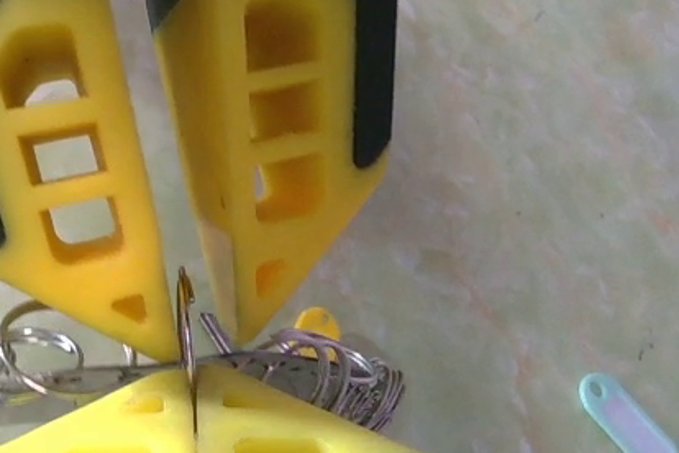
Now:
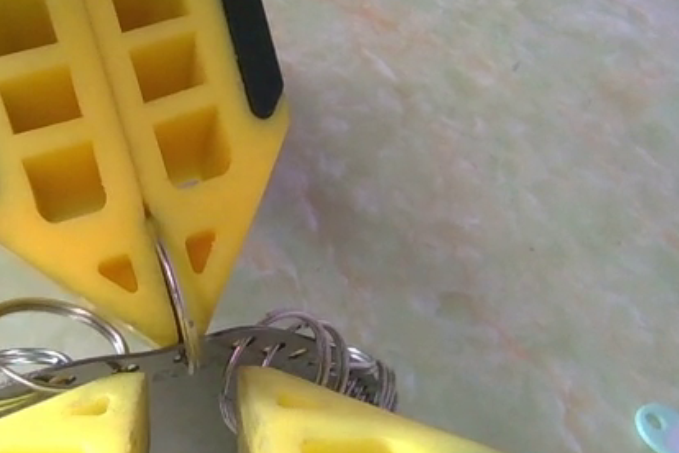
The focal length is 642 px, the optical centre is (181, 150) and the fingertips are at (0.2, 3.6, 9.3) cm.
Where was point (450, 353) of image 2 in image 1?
[422, 309]
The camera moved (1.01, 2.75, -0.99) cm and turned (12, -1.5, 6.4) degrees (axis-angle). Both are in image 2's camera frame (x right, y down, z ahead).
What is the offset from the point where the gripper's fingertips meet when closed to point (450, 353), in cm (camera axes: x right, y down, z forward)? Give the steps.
In image 1: (422, 309)
Lens distortion: small
Corrected for the turn = (422, 309) rotated by (-12, 1.5, -6.4) degrees = (486, 432)
Disparity in y = 432 − 353 = 79 px
Pixels from centre = 432 − 150 = 282 px
Depth = (focal length × move down − pixels from centre × move ahead) / disparity = (642 × 2.75 − 282 × (-0.99)) / 79 = (1765.5 − (-279.18)) / 79 = 2044.68 / 79 = 25.9 cm
Right of the camera = (x − centre x) × depth / focal length = (450 − 181) × 25.9 / 642 = 10.9 cm
Down from the camera = (y − centre y) × depth / focal length = (353 − 150) × 25.9 / 642 = 8.2 cm
From the fingertips = (right, down, depth) − fingertips = (10.9, 8.2, 25.9) − (0.2, 3.6, 9.3) = (10.7, 4.6, 16.6) cm
Between the fingers? no
